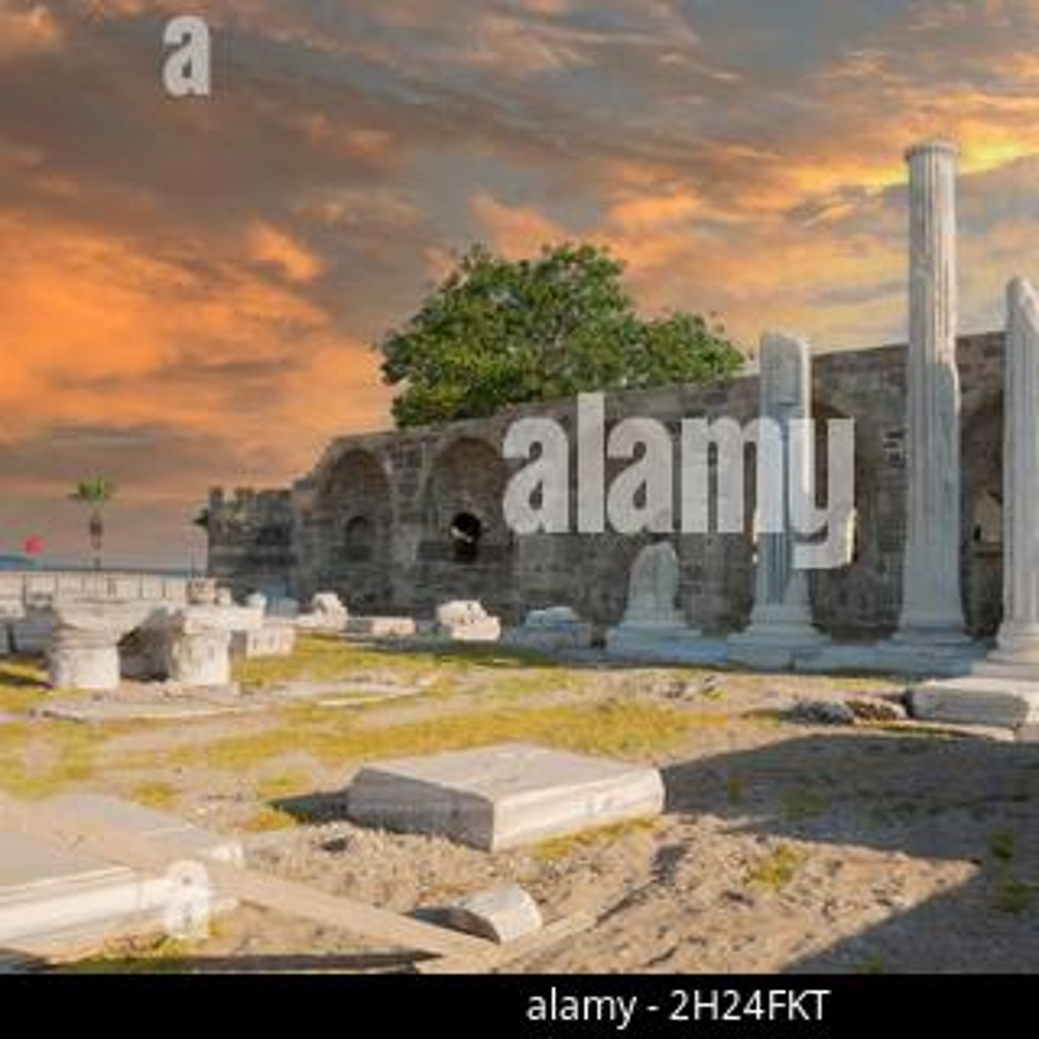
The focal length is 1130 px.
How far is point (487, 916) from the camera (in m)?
3.559
